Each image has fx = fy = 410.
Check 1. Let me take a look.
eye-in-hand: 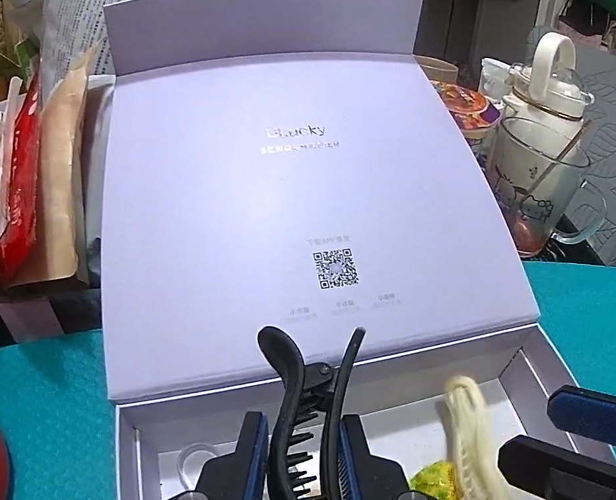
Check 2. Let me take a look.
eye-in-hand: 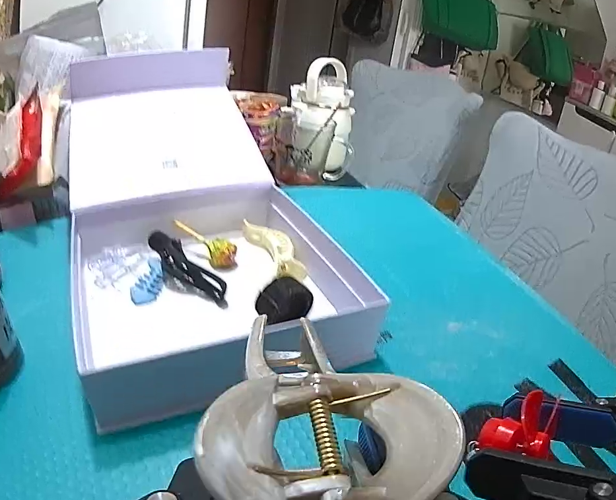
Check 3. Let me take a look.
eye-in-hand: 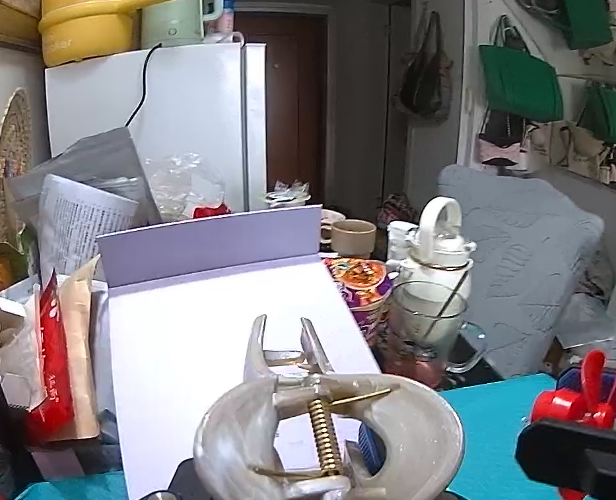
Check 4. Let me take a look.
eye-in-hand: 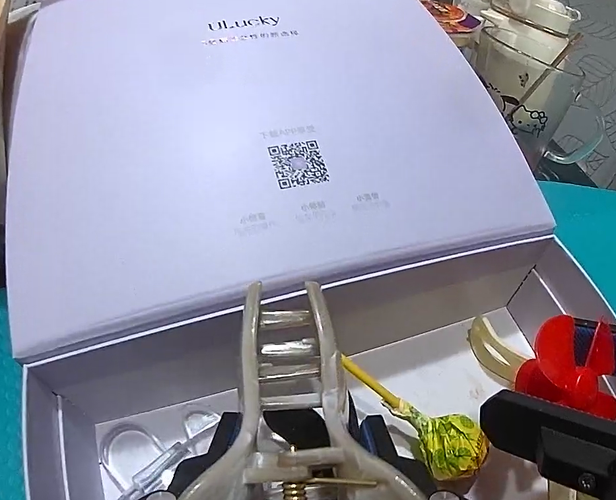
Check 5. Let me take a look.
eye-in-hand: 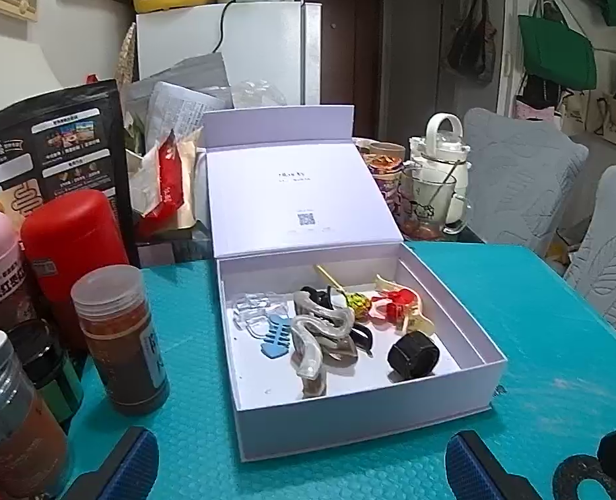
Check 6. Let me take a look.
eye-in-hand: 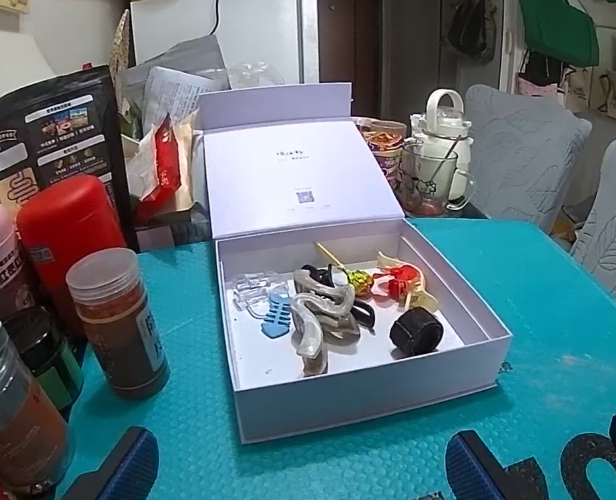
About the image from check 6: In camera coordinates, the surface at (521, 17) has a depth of 156.0 centimeters.
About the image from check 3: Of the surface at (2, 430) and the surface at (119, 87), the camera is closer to the surface at (2, 430).
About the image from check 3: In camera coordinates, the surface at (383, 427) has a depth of 7.7 centimeters.
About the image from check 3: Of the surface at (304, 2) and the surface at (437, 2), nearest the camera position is the surface at (437, 2).
